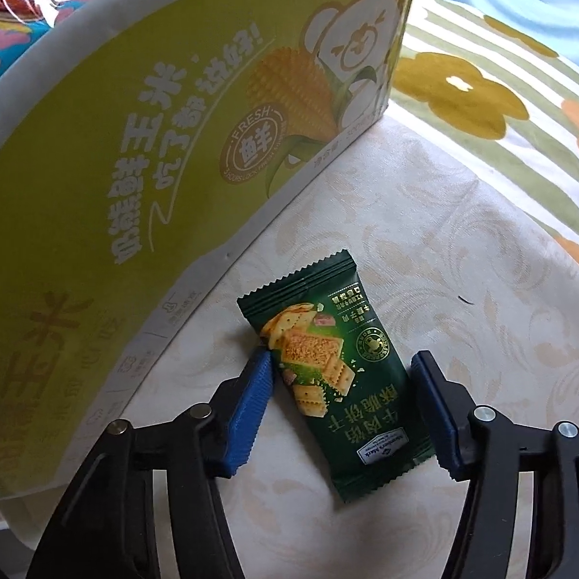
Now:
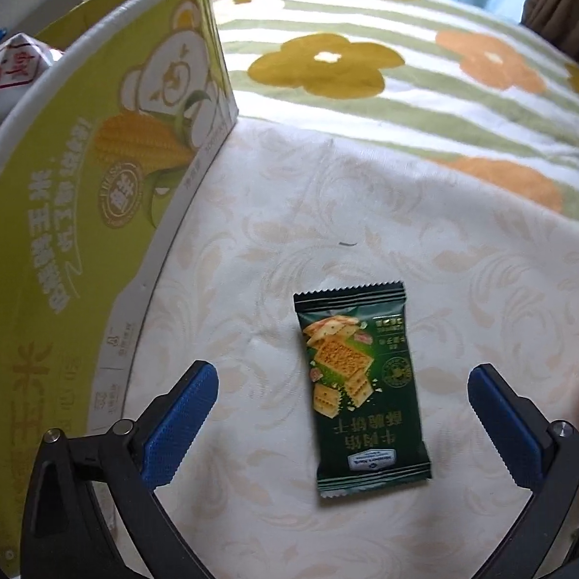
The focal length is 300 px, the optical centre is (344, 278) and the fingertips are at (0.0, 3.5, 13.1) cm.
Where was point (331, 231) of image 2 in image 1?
[454, 281]
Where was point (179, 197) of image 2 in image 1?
[304, 173]
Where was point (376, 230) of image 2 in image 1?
[496, 298]
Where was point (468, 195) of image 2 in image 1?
out of view
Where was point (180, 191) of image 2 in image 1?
[307, 168]
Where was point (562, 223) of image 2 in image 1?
out of view
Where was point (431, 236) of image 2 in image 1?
[540, 322]
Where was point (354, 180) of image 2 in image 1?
[490, 235]
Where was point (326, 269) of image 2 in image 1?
[437, 319]
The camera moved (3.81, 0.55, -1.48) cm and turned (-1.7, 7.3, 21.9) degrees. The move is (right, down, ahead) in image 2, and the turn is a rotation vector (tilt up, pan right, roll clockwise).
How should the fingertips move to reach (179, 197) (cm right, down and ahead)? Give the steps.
In image 1: (304, 173)
Lens distortion: too large to triangulate
Estimated depth ≈ 14.4 cm
Right of the camera ≈ -9.1 cm
Down from the camera ≈ -4.5 cm
From the fingertips = (right, down, depth) - fingertips = (-9.1, -4.5, 14.4) - (0.0, 3.5, 13.1) = (-9.1, -8.0, 1.3) cm
Would the fingertips close on that exact spot? no
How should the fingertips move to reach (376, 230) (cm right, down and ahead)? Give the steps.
In image 1: (496, 298)
Lens distortion: too large to triangulate
Estimated depth ≈ 15.7 cm
Right of the camera = (x - centre x) * depth / focal length = (376 - 344) * 15.7 / 300 = 1.7 cm
Down from the camera = (y - centre y) * depth / focal length = (230 - 278) * 15.7 / 300 = -2.5 cm
From the fingertips = (right, down, depth) - fingertips = (1.7, -2.5, 15.7) - (0.0, 3.5, 13.1) = (1.7, -6.0, 2.6) cm
Would the fingertips close on that exact spot? no
